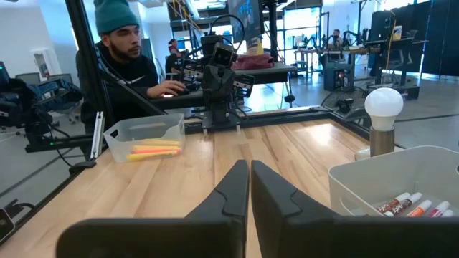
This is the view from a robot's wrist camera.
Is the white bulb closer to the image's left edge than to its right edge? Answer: no
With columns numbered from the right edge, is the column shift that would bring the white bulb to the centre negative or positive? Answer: positive
